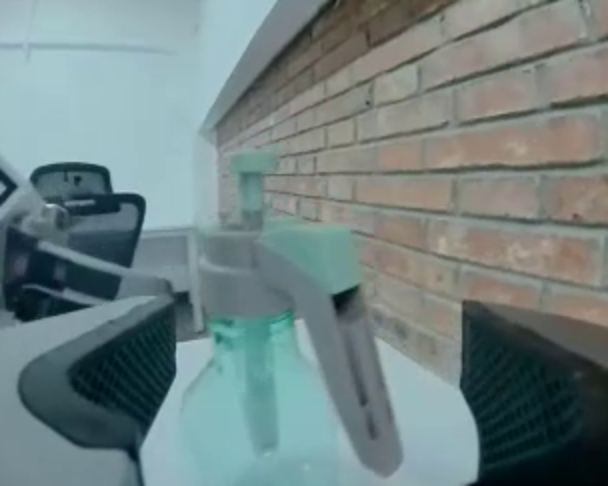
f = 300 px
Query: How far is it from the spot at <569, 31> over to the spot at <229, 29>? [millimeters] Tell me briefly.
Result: roughly 1081 mm
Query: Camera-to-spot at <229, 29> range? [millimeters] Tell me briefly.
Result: Looks like 910 mm.
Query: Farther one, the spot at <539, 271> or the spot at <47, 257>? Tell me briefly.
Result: The spot at <539, 271> is the farther one.
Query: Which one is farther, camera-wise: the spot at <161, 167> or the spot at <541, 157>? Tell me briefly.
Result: the spot at <161, 167>
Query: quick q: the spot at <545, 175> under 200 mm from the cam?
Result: Nope.
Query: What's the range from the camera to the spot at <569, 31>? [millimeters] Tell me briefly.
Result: Its depth is about 187 mm.
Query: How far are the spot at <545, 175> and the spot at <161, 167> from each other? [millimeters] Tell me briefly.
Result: approx 2430 mm
